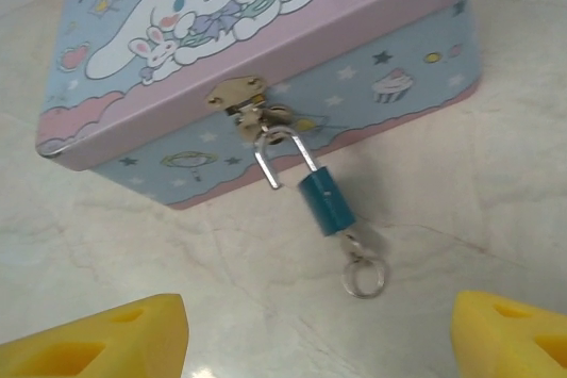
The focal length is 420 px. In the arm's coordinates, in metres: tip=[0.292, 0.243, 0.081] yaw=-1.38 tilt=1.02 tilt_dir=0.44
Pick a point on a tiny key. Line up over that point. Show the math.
Tiny key: pixel (355, 244)
Where the gripper would land: (391, 342)
Gap right in the image ≈ -0.011 m
Gap up in the image ≈ 0.038 m
Image right, in the arm's axes = (cos(yaw), sin(yaw)) = (cos(-1.38), sin(-1.38)) = (0.190, -0.982)
Image up, in the arm's axes = (-sin(yaw), cos(yaw)) = (0.982, 0.190)
Move = gap right × image right + gap up × image up = -0.011 × (0.190, -0.982) + 0.038 × (0.982, 0.190) = (0.035, 0.018) m
Target = tip + move = (0.292, 0.243) + (0.035, 0.018) = (0.327, 0.261) m
Length of the move = √(0.035² + 0.018²) = 0.039 m
Lined up before moving (within 0.02 m)? 0.039 ≥ 0.02, so no
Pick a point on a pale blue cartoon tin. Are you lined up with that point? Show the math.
Pale blue cartoon tin: pixel (263, 17)
Where the gripper would land: (391, 342)
Gap right in the image ≈ -0.015 m
Gap up in the image ≈ 0.093 m
Image right, in the arm's axes = (cos(yaw), sin(yaw)) = (cos(-1.38), sin(-1.38)) = (0.190, -0.982)
Image up, in the arm's axes = (-sin(yaw), cos(yaw)) = (0.982, 0.190)
Move = gap right × image right + gap up × image up = -0.015 × (0.190, -0.982) + 0.093 × (0.982, 0.190) = (0.088, 0.032) m
Target = tip + move = (0.292, 0.243) + (0.088, 0.032) = (0.380, 0.275) m
Length of the move = √(0.088² + 0.032²) = 0.094 m
Lined up (within 0.02 m)? 0.094 ≥ 0.02, so no
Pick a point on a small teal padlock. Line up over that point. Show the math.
Small teal padlock: pixel (324, 201)
Where the gripper would land: (391, 342)
Gap right in the image ≈ -0.016 m
Gap up in the image ≈ 0.050 m
Image right, in the arm's axes = (cos(yaw), sin(yaw)) = (cos(-1.38), sin(-1.38)) = (0.190, -0.982)
Image up, in the arm's axes = (-sin(yaw), cos(yaw)) = (0.982, 0.190)
Move = gap right × image right + gap up × image up = -0.016 × (0.190, -0.982) + 0.050 × (0.982, 0.190) = (0.046, 0.025) m
Target = tip + move = (0.292, 0.243) + (0.046, 0.025) = (0.338, 0.268) m
Length of the move = √(0.046² + 0.025²) = 0.052 m
Lined up before moving (within 0.02 m)? 0.052 ≥ 0.02, so no
